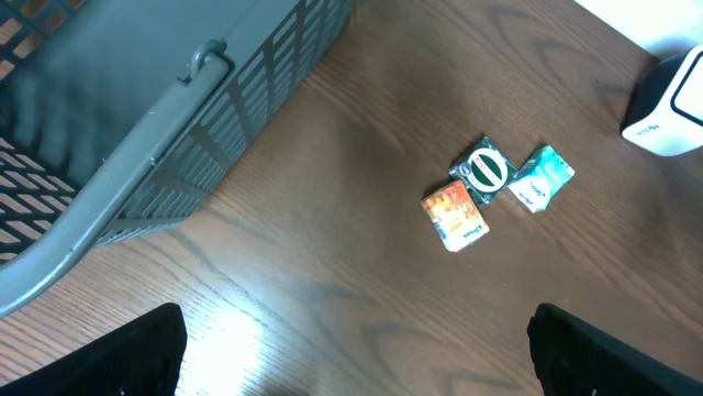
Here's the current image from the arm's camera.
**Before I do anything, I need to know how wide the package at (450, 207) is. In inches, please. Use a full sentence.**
The real-world width of the package at (450, 207) is close to 2.1 inches.

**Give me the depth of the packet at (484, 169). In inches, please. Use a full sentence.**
Along the camera's viewing axis, the packet at (484, 169) is 17.7 inches out.

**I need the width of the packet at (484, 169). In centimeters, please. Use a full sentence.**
The width across the packet at (484, 169) works out to 6.2 centimeters.

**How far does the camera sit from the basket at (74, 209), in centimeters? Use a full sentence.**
The basket at (74, 209) has a depth from the camera of 16.3 centimeters.

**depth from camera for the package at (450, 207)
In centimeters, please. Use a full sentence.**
Relative to the camera, the package at (450, 207) sits at a depth of 42.9 centimeters.

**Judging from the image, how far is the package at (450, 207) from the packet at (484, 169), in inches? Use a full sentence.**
The package at (450, 207) and the packet at (484, 169) are 2.8 inches apart.

